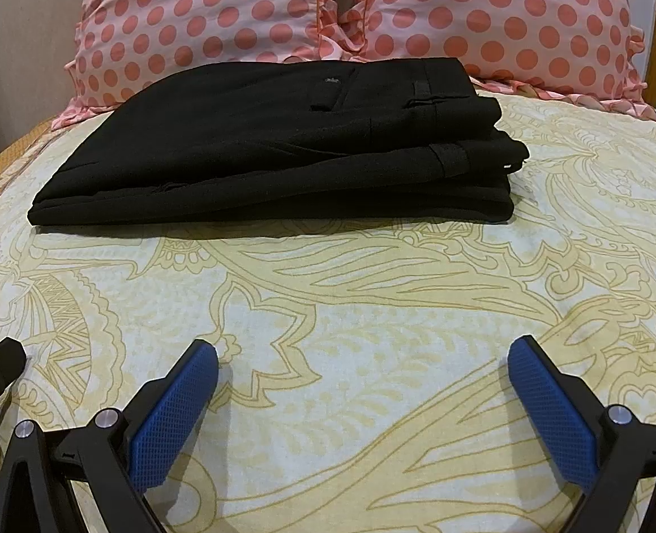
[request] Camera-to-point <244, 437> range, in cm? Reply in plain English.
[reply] Looking through the camera, point <244, 437> is about 9.7 centimeters away.
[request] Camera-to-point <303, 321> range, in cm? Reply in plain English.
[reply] Looking through the camera, point <303, 321> is about 12.8 centimeters away.
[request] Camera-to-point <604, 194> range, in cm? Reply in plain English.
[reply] Looking through the camera, point <604, 194> is about 17.1 centimeters away.
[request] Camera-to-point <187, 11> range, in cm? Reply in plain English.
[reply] Looking through the camera, point <187, 11> is about 33.4 centimeters away.
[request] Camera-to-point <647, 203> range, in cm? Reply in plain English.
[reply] Looking through the camera, point <647, 203> is about 16.1 centimeters away.
